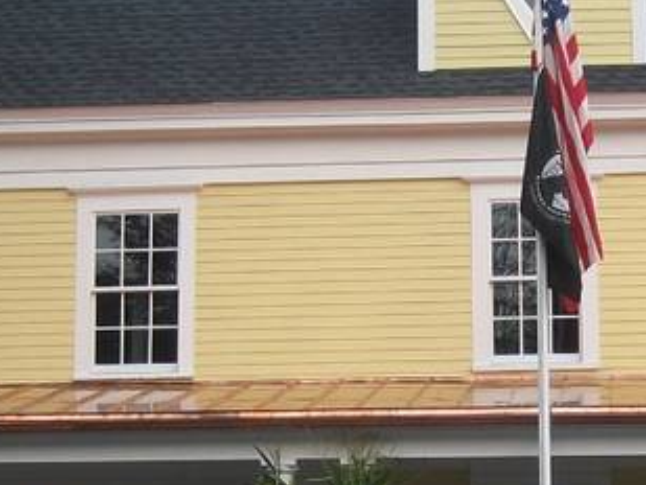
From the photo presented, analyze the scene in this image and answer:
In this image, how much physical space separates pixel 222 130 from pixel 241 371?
2.35 metres

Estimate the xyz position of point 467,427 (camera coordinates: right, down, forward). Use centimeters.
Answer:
(118, 151, 1489)

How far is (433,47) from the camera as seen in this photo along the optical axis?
18.2 m

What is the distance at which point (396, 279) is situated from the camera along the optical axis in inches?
697

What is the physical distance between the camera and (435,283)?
695 inches

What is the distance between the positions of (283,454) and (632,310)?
4055 millimetres

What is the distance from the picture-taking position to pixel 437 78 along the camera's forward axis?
18.0 metres

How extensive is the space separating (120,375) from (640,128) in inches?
219

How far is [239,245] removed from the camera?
18.1 m

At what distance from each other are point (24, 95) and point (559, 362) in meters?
5.94

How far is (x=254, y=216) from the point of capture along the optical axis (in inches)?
712

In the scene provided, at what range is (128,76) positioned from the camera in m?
18.7

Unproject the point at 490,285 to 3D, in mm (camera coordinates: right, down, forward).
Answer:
(1603, 409, 17523)

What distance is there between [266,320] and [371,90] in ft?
8.09

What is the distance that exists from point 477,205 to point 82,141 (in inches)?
156

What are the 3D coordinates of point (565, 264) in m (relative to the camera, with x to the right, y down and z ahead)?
(1.82, 0.16, 13.66)

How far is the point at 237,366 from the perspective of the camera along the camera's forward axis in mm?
17858

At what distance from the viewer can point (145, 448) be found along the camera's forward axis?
1538 cm
